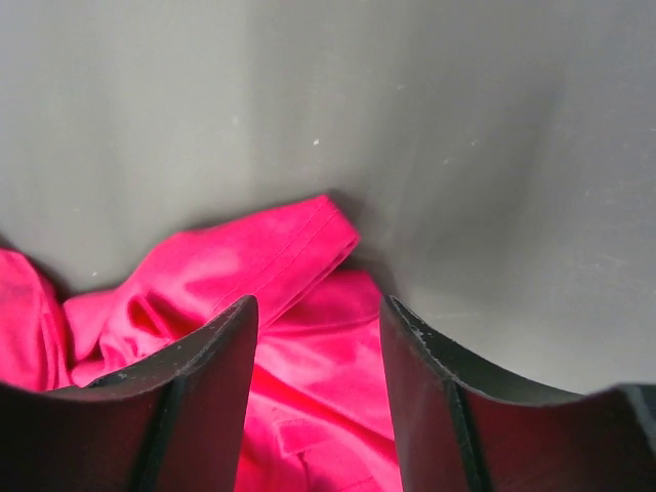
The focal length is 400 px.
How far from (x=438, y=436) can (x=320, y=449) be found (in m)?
0.175

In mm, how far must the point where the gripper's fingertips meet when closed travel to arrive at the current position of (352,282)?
22

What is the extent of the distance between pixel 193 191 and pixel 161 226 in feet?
0.115

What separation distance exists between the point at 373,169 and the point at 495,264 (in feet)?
0.179

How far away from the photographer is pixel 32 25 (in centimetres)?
18.5

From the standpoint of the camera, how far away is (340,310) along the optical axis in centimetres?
16.6

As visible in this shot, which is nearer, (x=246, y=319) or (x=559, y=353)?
(x=246, y=319)

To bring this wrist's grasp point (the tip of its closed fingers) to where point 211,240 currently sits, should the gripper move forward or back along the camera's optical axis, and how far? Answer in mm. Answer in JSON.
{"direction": "forward", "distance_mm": 25}

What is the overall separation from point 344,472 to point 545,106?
209mm

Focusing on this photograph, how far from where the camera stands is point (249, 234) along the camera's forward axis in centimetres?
16.7

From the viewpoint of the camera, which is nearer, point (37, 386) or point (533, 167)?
point (533, 167)

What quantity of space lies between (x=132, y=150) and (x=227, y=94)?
6.6 centimetres

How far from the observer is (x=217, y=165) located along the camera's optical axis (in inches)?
6.88

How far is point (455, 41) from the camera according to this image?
0.117m

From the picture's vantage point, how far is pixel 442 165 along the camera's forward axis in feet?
0.439

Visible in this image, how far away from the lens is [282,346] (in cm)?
17.7

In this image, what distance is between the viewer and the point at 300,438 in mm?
212

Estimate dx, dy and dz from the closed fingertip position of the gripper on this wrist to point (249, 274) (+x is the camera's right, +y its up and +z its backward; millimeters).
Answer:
(-29, 10, -19)

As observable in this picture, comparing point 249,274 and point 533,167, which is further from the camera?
point 249,274

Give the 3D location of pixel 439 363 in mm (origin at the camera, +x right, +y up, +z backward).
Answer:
(24, -24, -85)

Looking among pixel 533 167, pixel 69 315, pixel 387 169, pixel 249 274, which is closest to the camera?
pixel 533 167

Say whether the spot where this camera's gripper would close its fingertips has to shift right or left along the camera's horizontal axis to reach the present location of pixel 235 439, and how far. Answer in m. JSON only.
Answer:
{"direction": "left", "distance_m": 0.022}

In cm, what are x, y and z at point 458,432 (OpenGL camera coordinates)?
(2.1, -2.9, -6.3)

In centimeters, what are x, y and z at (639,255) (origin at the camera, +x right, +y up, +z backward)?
(9.4, -0.2, -12.0)

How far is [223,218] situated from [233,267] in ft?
0.095

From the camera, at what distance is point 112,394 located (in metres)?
0.061

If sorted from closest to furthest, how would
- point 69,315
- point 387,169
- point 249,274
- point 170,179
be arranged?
1. point 387,169
2. point 249,274
3. point 170,179
4. point 69,315
